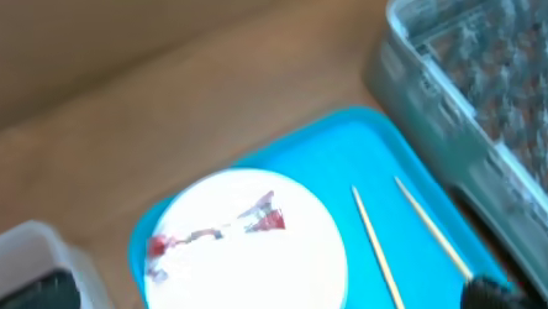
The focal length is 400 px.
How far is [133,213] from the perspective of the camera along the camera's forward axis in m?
0.42

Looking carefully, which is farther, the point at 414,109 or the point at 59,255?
the point at 414,109

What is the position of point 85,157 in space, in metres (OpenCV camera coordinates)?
(-0.212, 0.003, 0.448)

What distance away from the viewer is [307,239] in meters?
0.38

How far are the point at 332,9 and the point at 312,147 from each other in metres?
0.20

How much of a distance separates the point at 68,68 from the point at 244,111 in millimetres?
200

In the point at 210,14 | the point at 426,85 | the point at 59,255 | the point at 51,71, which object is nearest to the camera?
the point at 59,255

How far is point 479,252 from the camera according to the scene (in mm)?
384

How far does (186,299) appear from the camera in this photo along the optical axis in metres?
0.37

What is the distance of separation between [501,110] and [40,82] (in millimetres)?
506

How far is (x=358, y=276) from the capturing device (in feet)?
1.27

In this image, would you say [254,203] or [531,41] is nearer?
[254,203]

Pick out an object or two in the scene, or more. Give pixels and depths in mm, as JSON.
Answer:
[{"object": "plate", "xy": [244, 266], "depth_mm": 375}]

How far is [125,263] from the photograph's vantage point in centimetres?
40.2

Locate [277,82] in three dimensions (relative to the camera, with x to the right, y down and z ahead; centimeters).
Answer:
(0.4, -8.6, 47.9)

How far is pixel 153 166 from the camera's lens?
442 millimetres

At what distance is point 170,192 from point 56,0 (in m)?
0.21

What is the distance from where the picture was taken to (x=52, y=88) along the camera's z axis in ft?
1.47
